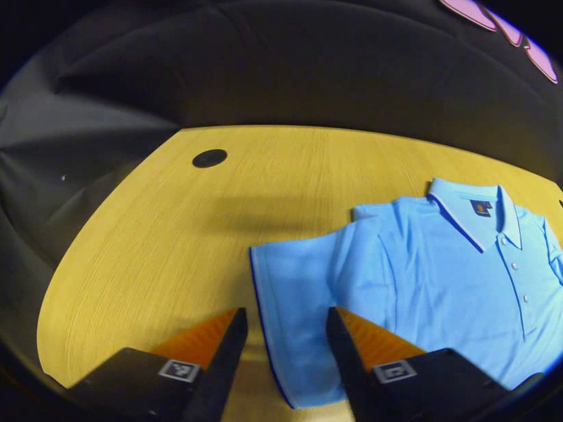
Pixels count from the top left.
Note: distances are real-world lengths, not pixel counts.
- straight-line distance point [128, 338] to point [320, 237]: 8 inches
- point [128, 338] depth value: 5 inches
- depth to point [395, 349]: 3 inches
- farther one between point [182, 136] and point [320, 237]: Point [182, 136]
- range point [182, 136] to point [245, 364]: 16 inches
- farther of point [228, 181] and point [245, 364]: Point [228, 181]
